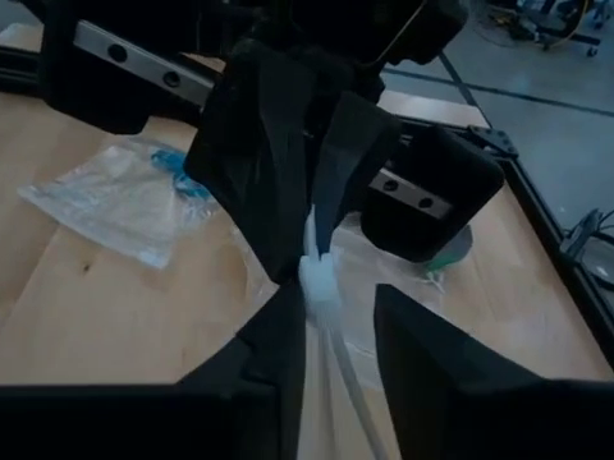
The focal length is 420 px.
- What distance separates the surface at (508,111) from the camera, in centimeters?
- Depth: 250.6 centimeters.
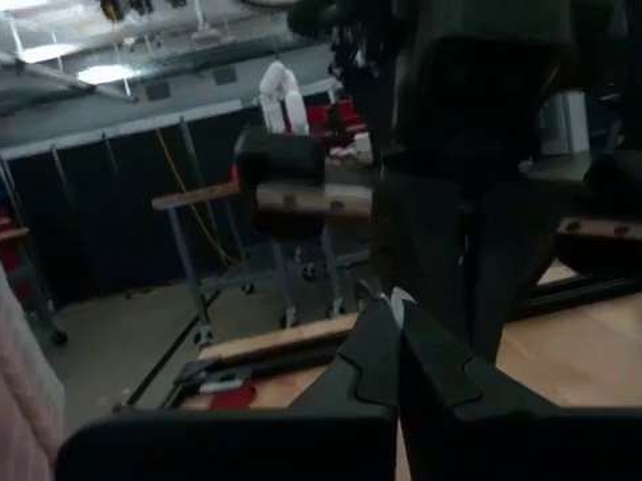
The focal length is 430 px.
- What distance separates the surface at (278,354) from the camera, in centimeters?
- Depth: 67.7 centimeters.
